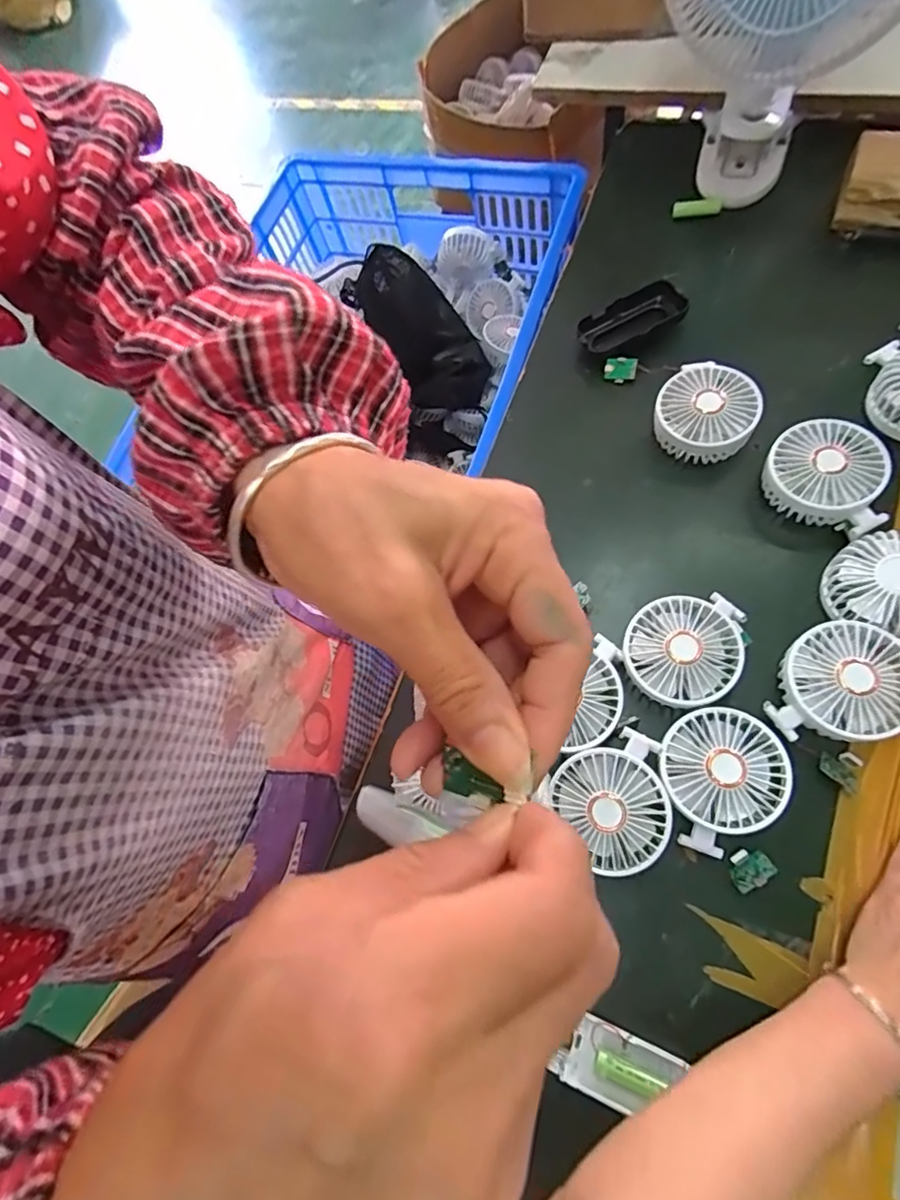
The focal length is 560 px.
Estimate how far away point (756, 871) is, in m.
0.41
